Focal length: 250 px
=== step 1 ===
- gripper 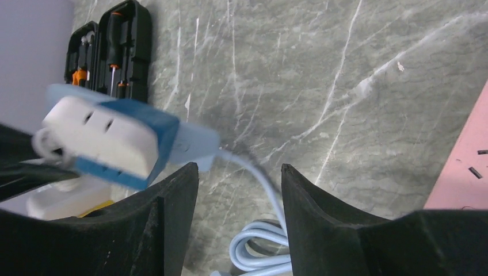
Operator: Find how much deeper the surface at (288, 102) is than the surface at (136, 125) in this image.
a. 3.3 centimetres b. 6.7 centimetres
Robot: b
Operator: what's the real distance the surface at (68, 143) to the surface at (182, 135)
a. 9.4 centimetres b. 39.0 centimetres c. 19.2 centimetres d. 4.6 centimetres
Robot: a
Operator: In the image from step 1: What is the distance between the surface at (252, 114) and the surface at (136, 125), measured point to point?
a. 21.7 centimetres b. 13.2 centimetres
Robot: b
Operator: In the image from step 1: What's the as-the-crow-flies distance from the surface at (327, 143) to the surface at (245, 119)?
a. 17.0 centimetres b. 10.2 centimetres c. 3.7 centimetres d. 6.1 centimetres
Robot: b
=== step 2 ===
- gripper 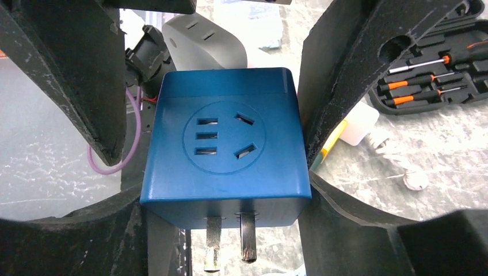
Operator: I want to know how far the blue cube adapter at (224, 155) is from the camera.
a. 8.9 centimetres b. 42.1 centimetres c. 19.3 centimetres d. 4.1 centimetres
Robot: a
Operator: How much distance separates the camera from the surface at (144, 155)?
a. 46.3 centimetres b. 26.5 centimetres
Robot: a
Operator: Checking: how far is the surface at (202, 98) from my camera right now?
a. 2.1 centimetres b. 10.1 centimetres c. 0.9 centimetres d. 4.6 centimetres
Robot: b
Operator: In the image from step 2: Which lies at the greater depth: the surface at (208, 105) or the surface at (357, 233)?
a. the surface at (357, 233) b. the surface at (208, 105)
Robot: b
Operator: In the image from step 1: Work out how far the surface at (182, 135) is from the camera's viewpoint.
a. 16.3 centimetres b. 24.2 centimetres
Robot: b
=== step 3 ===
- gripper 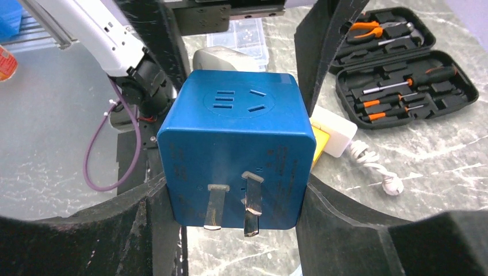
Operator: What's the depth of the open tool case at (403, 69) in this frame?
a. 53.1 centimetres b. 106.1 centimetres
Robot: a
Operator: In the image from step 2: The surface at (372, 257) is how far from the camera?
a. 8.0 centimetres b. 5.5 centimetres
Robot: b
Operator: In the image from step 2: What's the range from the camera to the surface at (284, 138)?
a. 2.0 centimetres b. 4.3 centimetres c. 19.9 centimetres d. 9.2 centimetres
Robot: d
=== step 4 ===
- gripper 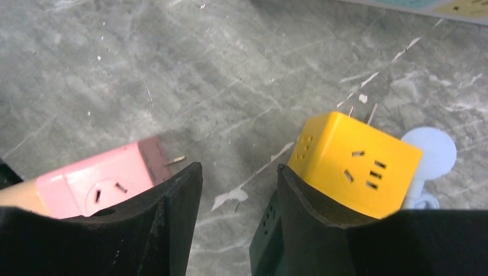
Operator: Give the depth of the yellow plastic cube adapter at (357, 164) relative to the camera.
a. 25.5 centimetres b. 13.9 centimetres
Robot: b
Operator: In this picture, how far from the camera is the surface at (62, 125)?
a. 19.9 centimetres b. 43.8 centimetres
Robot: a
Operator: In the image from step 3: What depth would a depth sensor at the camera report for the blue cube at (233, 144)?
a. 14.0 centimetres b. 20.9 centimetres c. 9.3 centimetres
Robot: c
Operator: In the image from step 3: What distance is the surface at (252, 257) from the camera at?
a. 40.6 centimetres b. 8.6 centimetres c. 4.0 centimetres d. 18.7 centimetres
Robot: a
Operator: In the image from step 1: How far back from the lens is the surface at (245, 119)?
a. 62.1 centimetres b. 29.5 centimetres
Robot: b
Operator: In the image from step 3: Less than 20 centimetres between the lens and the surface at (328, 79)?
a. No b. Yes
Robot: a
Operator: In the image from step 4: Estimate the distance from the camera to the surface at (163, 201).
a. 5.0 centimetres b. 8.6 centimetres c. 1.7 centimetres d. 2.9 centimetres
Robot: b
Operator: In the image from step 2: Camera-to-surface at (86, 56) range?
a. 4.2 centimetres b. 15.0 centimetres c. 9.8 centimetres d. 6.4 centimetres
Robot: c
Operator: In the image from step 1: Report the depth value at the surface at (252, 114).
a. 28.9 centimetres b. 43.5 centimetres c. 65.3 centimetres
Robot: a
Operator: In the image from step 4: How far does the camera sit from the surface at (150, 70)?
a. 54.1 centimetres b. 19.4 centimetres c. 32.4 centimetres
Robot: b
